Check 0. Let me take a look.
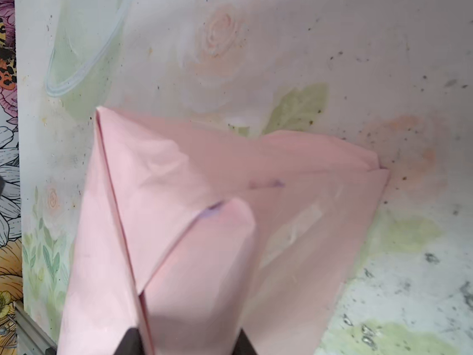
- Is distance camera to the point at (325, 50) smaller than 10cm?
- no
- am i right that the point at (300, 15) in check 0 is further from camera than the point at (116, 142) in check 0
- yes
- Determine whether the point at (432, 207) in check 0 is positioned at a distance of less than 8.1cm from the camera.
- no
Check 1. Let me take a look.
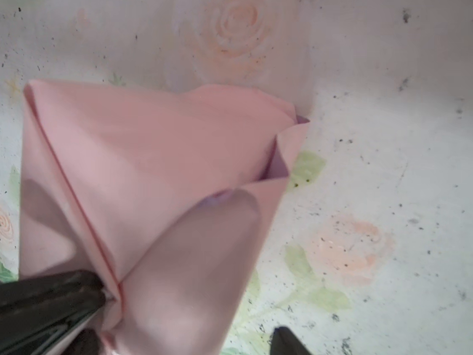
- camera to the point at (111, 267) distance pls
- 8cm
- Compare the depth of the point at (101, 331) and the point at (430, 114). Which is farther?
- the point at (430, 114)
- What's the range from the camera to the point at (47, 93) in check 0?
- 43cm
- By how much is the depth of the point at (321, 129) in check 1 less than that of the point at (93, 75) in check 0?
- 16cm
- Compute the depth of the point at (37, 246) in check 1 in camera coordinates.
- 9cm
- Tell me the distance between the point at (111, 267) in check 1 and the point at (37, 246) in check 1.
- 4cm
